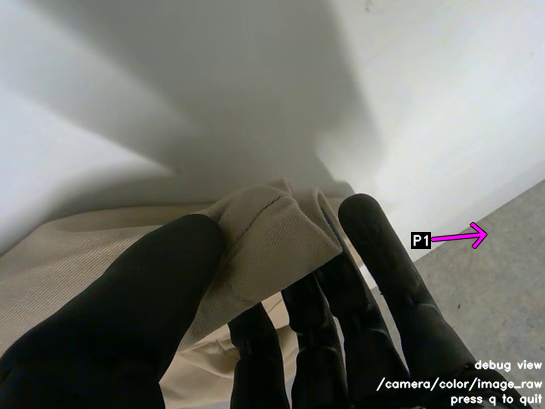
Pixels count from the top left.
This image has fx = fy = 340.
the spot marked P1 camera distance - 22.5 inches
